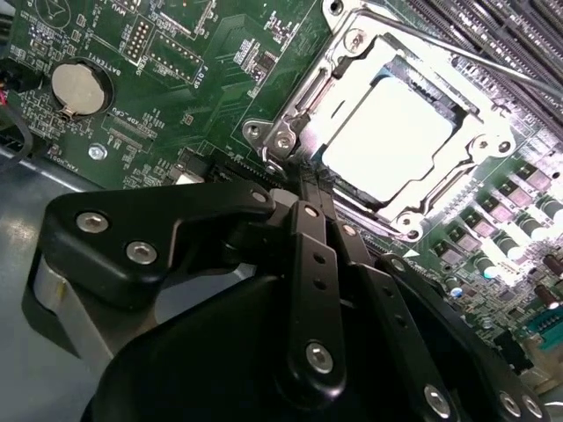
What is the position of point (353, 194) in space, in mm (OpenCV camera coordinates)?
(33, -7, 160)

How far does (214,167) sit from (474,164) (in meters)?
0.112

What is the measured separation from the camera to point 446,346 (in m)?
0.092

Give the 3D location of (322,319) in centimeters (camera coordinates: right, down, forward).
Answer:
(0.9, 2.3, 7.2)

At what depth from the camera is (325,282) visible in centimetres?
8.3

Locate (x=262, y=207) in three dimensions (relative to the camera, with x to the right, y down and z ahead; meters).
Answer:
(-0.005, -0.001, 0.108)

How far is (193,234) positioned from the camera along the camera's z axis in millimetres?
91

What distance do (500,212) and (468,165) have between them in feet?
0.097

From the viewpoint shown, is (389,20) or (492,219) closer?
(389,20)

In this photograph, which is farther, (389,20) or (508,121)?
(508,121)

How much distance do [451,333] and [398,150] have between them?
0.077 meters

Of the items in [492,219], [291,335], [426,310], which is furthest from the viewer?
[492,219]

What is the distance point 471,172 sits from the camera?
0.154 meters

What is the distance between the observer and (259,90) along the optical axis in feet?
0.459

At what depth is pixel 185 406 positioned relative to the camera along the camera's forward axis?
54mm

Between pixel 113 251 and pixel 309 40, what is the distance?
0.105 m

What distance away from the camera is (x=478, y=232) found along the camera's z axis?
16.5 cm

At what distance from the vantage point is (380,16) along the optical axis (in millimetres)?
123

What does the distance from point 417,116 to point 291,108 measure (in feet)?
0.163

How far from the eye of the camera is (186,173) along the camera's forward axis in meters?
0.140

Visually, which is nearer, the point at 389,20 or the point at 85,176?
the point at 389,20

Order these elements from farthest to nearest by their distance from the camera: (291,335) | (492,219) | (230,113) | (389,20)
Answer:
(492,219) → (230,113) → (389,20) → (291,335)

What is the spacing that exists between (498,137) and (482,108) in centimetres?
1.5
